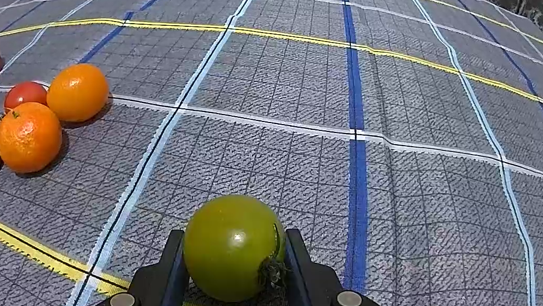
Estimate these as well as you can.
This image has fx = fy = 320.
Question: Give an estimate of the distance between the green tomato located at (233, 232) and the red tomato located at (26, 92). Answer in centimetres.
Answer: The distance is about 16.1cm.

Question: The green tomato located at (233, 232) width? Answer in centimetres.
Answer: Something like 2.8cm.

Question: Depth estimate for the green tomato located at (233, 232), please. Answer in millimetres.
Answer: The camera is 94mm from the green tomato located at (233, 232).

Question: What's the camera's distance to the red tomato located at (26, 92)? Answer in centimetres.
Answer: Maybe 16.9cm.

